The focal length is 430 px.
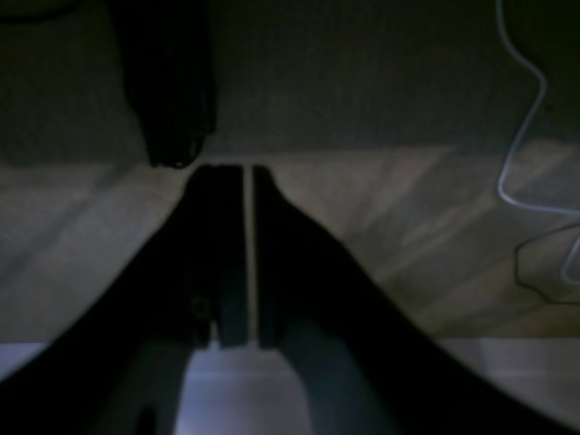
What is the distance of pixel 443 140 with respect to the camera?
719 mm

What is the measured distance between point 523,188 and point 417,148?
23.5 centimetres

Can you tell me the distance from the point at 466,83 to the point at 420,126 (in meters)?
0.085

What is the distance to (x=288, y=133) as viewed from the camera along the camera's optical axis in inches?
26.81

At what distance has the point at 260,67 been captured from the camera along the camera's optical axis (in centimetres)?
60.1

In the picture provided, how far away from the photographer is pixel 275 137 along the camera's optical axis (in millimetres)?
683

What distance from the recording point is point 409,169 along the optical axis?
75.6 cm

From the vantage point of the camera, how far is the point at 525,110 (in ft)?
2.284

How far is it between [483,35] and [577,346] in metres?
1.061

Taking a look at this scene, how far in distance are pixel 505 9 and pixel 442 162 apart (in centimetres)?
24.2

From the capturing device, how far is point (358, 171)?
750mm

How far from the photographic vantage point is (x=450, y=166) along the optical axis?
2.498ft

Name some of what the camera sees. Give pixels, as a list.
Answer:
- white cord [517,140]

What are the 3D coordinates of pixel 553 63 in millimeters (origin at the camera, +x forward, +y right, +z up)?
(645, 364, 214)

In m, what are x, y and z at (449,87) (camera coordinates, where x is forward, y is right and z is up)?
(0.656, 0.227, 0.187)
